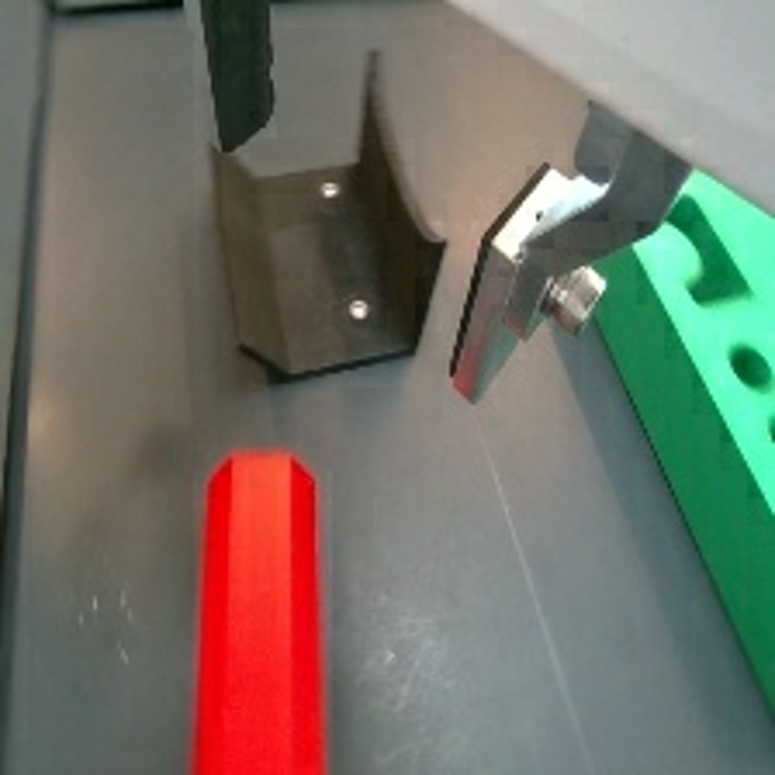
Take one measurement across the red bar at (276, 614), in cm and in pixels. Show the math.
Physical size ≈ 4.8 cm
Edge pixels: (202, 614), (320, 614)
Apparent size = 320 - 202 = 118 px
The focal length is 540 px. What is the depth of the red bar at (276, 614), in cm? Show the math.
Depth = focal length * physical size / apparent size = 540 * 4.8 / 118 = 22.0 cm
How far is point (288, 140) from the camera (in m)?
0.396
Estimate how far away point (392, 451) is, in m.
0.293
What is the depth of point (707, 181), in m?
0.333
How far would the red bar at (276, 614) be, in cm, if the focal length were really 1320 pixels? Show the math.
Depth = focal length * physical size / apparent size = 1320 * 4.8 / 118 = 53.7 cm
